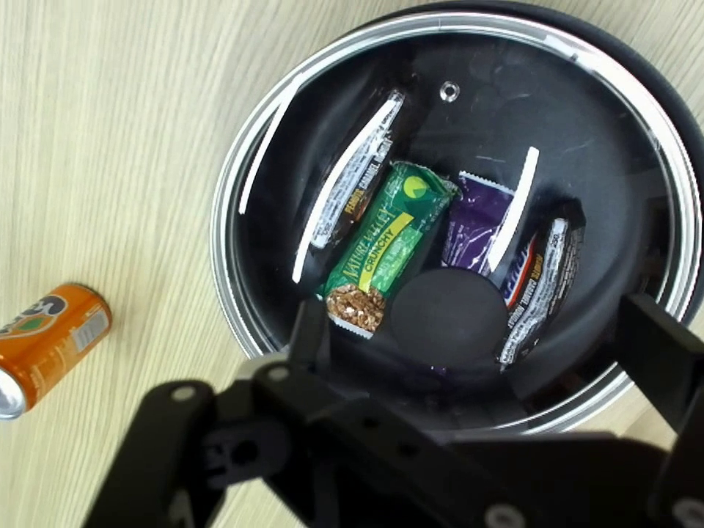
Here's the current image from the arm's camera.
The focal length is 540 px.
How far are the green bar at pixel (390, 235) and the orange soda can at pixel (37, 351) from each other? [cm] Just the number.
26.5

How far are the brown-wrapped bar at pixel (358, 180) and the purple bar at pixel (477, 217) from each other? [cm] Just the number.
7.7

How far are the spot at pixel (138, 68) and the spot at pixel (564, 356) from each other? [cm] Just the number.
35.1

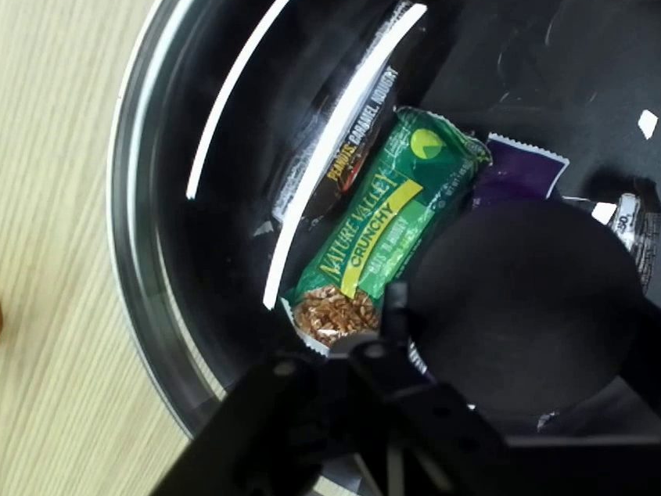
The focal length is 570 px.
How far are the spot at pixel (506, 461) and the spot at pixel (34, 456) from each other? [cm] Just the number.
41.2

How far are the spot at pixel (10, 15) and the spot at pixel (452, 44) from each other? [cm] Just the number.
23.1

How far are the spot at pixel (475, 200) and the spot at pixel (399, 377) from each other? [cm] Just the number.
16.2

